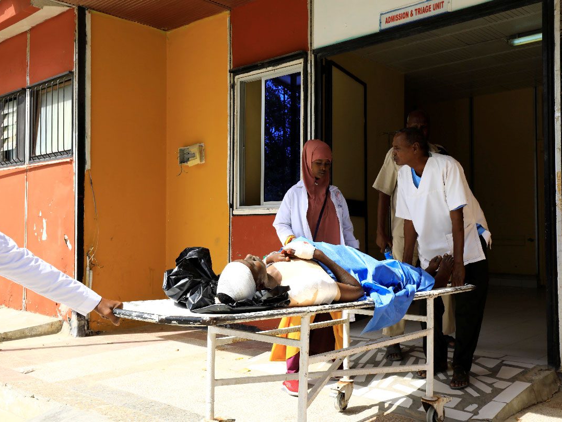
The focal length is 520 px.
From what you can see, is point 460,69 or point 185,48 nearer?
point 185,48

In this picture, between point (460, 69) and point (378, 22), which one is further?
point (460, 69)

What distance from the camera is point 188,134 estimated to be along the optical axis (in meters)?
6.61

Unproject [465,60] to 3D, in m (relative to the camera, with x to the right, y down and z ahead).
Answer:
(2.67, -2.17, 7.46)

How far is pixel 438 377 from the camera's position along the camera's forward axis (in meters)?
3.73

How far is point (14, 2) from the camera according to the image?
20.6 feet

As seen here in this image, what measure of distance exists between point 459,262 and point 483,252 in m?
0.32

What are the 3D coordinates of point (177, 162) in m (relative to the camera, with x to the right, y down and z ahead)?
(-1.33, -0.62, 6.75)

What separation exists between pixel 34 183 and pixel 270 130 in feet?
10.8

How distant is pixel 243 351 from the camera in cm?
503

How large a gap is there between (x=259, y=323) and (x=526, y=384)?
2986 millimetres

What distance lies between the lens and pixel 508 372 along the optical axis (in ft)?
12.1

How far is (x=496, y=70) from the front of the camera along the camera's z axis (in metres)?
8.06

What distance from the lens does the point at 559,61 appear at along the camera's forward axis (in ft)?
12.0

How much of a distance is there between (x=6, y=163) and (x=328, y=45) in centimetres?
516

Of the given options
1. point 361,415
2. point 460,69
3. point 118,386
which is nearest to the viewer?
point 361,415

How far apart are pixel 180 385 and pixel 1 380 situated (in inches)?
55.8

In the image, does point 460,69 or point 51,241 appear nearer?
point 51,241

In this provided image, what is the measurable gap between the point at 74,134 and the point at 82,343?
7.83ft

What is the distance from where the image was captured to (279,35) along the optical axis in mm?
5521

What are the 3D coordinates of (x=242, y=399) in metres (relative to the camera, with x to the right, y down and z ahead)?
(-0.26, 1.28, 3.53)

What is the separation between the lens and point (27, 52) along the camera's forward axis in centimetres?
705

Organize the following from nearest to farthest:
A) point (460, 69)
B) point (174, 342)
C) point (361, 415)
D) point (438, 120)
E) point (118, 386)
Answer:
1. point (361, 415)
2. point (118, 386)
3. point (174, 342)
4. point (460, 69)
5. point (438, 120)
